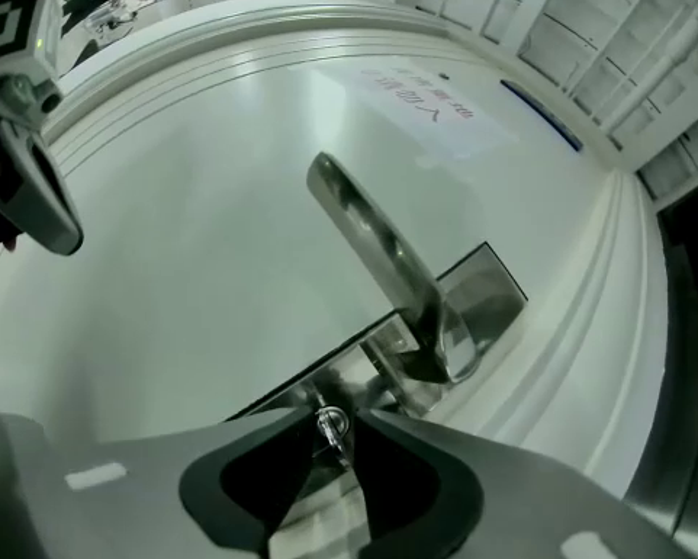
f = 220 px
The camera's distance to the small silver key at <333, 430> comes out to 11.4 cm.
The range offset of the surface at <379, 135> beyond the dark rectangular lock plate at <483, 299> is 6.4 cm.
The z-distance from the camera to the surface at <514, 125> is 32.5 cm.
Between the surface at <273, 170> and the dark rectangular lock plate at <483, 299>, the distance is 22.4 cm.
